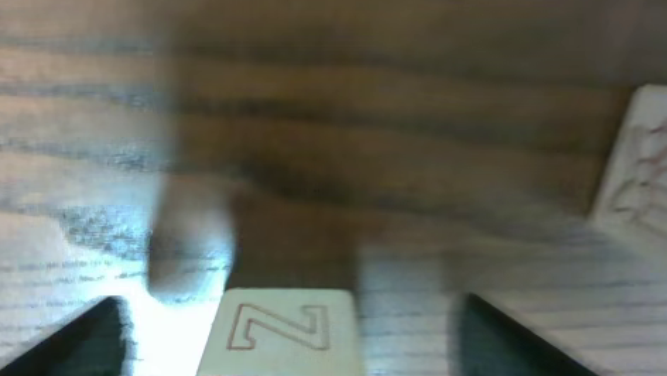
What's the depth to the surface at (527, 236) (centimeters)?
Approx. 10.6 centimeters
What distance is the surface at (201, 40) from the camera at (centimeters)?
Approx. 9.0 centimeters
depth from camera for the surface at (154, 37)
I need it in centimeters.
Approx. 8.9 centimeters
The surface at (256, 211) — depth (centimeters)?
Approx. 10.1 centimeters
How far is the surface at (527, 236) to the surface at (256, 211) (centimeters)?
Approx. 6.0 centimeters
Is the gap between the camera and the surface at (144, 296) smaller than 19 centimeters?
Yes
